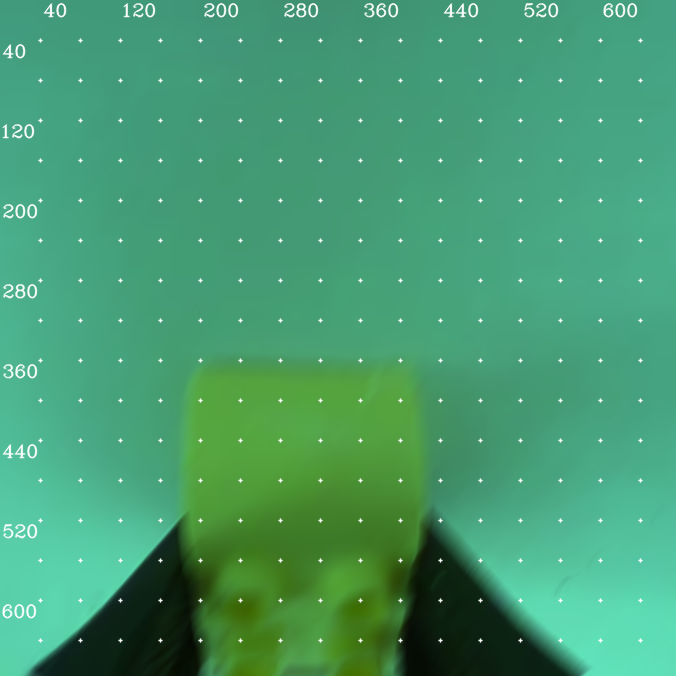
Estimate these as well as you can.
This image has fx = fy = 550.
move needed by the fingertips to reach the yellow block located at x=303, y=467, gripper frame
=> Left 0.0in, up 1.0in and back 0.5in.
